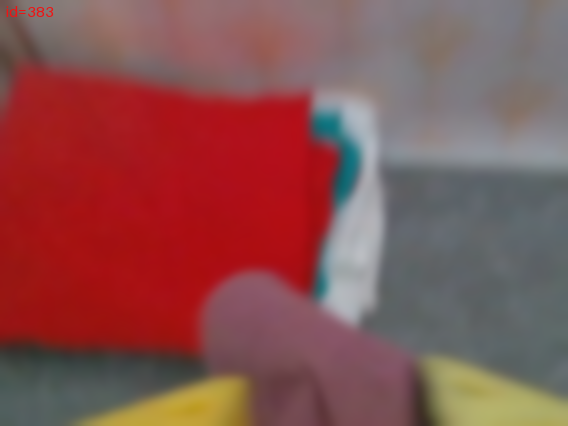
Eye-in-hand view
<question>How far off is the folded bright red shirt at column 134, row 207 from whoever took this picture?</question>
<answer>430 mm</answer>
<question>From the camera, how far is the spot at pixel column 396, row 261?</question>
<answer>449 mm</answer>
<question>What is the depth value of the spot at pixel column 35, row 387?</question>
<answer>426 mm</answer>
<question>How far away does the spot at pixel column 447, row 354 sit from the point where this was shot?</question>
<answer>400 mm</answer>
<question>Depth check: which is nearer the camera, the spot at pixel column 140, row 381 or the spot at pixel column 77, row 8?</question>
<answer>the spot at pixel column 140, row 381</answer>
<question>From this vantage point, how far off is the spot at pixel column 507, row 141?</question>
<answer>509 mm</answer>
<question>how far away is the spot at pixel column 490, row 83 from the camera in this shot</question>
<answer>475 mm</answer>
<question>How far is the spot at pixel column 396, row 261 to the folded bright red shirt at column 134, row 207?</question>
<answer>198 mm</answer>
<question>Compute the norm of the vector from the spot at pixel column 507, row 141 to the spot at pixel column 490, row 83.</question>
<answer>62 mm</answer>
